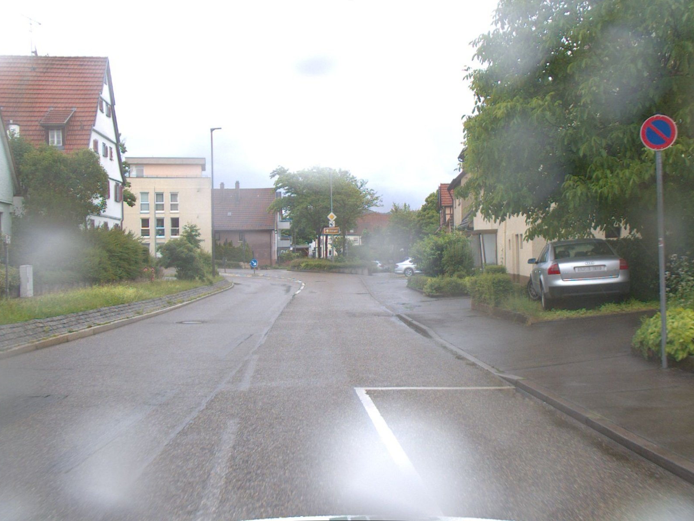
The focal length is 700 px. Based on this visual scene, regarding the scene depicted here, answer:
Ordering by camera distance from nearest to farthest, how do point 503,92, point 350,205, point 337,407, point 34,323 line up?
1. point 337,407
2. point 34,323
3. point 503,92
4. point 350,205

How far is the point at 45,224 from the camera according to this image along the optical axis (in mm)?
27762

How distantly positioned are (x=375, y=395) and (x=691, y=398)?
3.29m

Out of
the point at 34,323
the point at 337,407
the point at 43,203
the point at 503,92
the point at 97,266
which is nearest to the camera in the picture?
the point at 337,407

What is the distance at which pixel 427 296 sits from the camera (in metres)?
26.2

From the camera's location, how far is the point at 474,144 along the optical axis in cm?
1565

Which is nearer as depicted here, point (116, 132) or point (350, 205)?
point (116, 132)

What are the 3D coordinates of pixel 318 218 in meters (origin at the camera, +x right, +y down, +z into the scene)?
(-2.74, -3.87, 67.95)

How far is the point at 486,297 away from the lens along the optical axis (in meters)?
17.5

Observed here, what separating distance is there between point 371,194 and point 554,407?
5482cm

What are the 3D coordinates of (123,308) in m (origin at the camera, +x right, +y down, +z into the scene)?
(-5.44, 1.12, 17.06)

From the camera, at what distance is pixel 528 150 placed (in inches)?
590

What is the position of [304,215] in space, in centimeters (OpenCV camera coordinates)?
(-417, -423, 6834)

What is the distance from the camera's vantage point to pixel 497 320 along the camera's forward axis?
615 inches

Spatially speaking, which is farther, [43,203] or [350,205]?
[350,205]

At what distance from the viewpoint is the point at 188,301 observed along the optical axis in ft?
79.8

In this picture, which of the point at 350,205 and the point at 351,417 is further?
the point at 350,205

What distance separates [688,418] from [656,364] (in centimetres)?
277

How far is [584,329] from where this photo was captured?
46.2 feet

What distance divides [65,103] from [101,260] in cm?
1497

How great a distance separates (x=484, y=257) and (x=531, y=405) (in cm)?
2668

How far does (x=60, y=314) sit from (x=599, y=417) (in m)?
10.8

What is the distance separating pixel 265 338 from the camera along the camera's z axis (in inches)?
537
